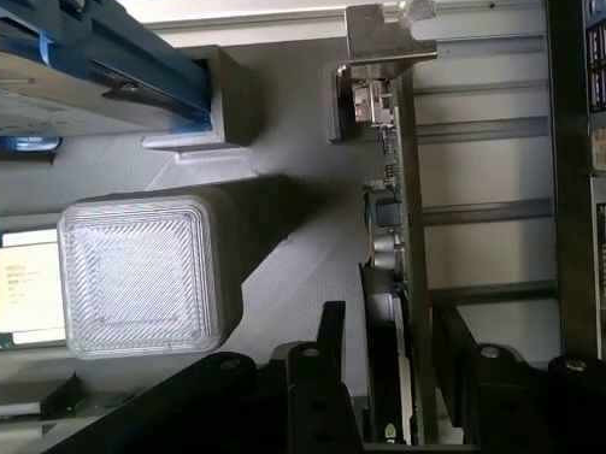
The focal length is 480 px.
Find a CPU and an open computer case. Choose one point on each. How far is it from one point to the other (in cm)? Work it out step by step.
CPU: pixel (25, 286), depth: about 20.4 cm
Open computer case: pixel (566, 118), depth: about 20.8 cm
Offset in the image plane: about 24.7 cm
Depth offset = 20.8 - 20.4 = 0.4 cm
Straight-line distance = sqrt(offset in the image plane^2 + depth offset^2) = sqrt(24.7^2 + 0.4^2) = 24.7 cm
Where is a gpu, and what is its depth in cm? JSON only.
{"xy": [409, 201], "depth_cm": 14.3}
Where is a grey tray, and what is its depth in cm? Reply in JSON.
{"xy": [295, 239], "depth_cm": 22.0}
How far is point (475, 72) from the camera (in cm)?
22.6
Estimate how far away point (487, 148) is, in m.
0.227
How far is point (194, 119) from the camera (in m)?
0.183
